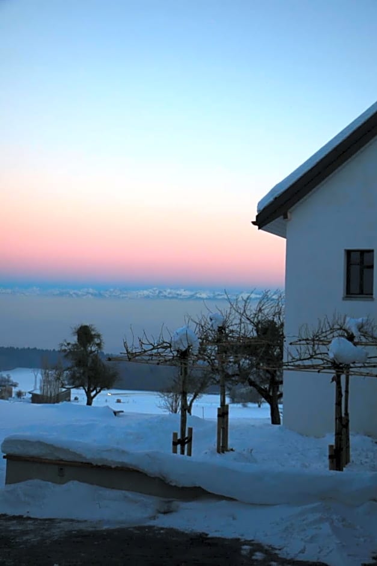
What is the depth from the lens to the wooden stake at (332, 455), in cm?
918.8
